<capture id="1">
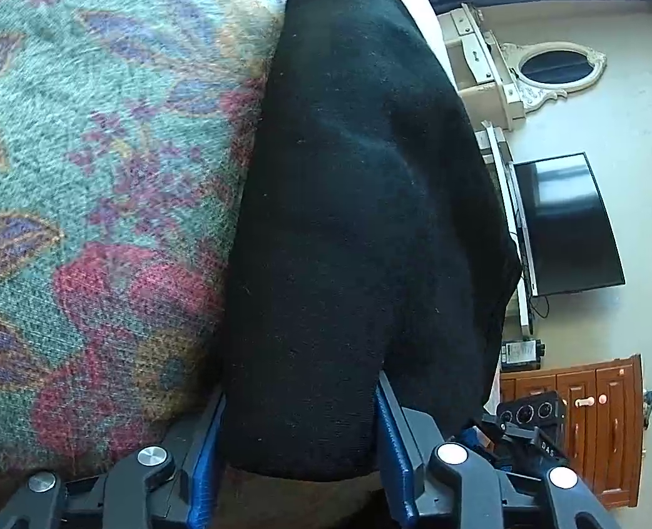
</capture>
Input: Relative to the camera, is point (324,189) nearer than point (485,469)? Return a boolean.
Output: False
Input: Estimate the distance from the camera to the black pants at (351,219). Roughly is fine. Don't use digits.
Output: Eleven centimetres.
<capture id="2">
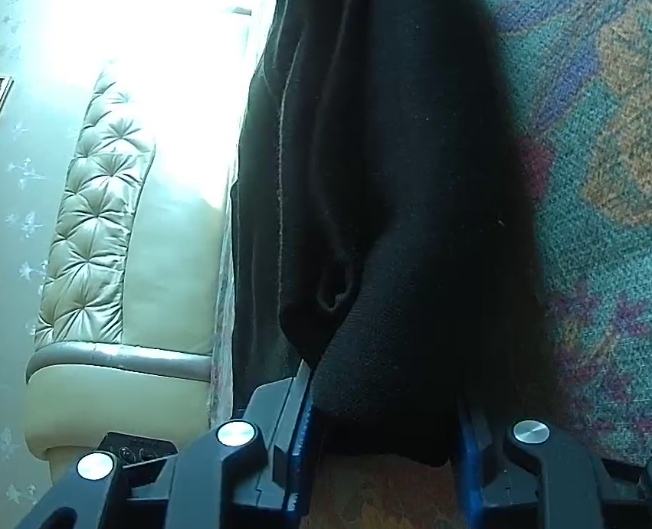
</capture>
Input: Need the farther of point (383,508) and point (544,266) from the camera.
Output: Point (383,508).
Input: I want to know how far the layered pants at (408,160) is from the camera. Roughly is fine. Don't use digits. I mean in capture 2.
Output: Ten centimetres.
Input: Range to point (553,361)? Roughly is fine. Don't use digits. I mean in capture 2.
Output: Ten centimetres.
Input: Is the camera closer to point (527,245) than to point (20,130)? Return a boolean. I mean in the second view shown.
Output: True
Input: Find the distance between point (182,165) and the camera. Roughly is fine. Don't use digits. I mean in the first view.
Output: Eleven centimetres.
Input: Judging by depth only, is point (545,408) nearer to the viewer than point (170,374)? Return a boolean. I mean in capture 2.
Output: True
